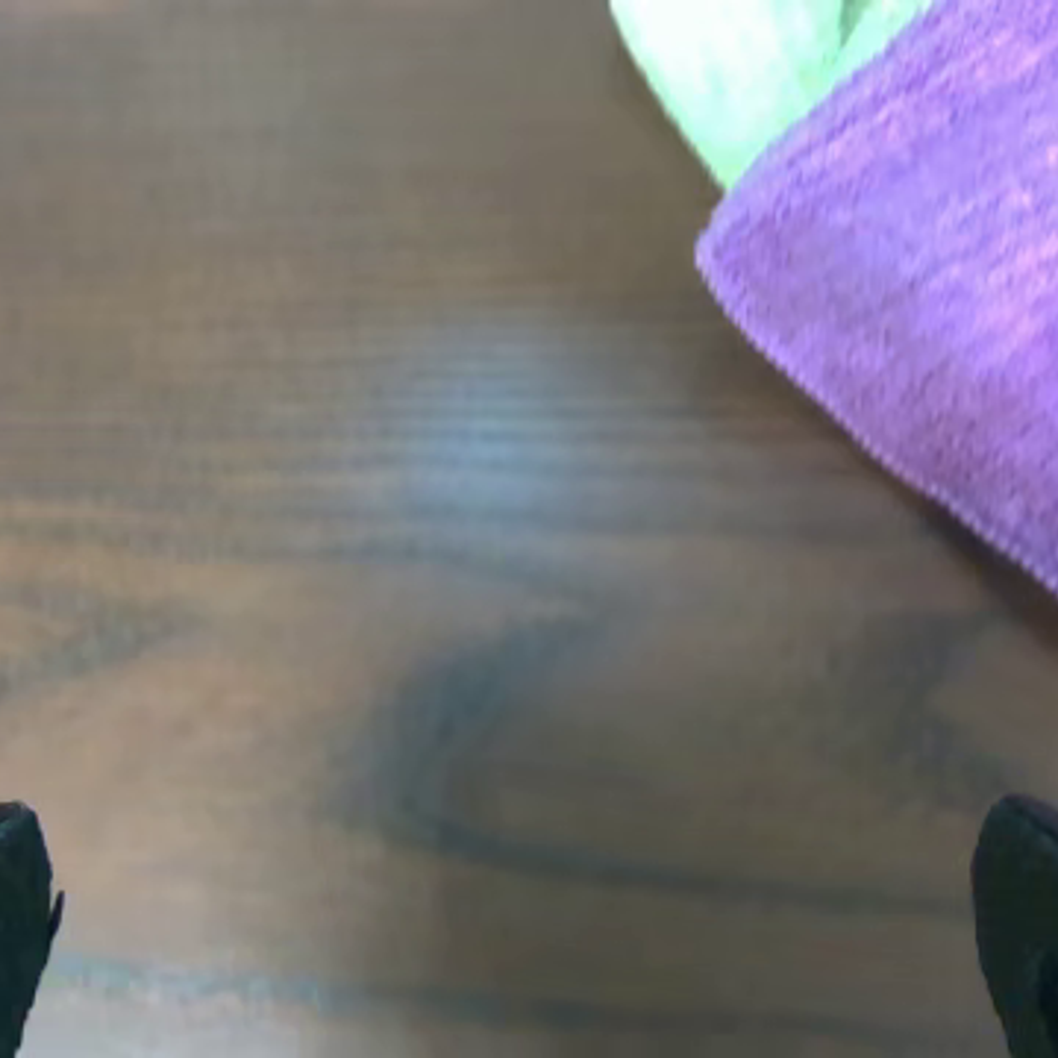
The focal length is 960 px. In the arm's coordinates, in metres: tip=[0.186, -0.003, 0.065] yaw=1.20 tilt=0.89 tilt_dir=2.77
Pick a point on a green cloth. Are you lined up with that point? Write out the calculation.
Green cloth: at (745, 60)
Spot straight below the gripper: (499, 928)
Error right in the image ≈ 0.055 m
Error up in the image ≈ 0.178 m
Image right, in the arm's axes = (cos(yaw), sin(yaw)) = (cos(1.20), sin(1.20)) = (0.362, 0.932)
Image up, in the arm's axes = (-sin(yaw), cos(yaw)) = (-0.932, 0.362)
Move = error right × image right + error up × image up = 0.055 × (0.362, 0.932) + 0.178 × (-0.932, 0.362) = (-0.146, 0.116) m
Target = tip + move = (0.186, -0.003) + (-0.146, 0.116) = (0.040, 0.113) m
Distance to move = √((-0.146)² + 0.116²) = 0.186 m
Lined up (within 0.02 m)? 0.186 ≥ 0.02, so no
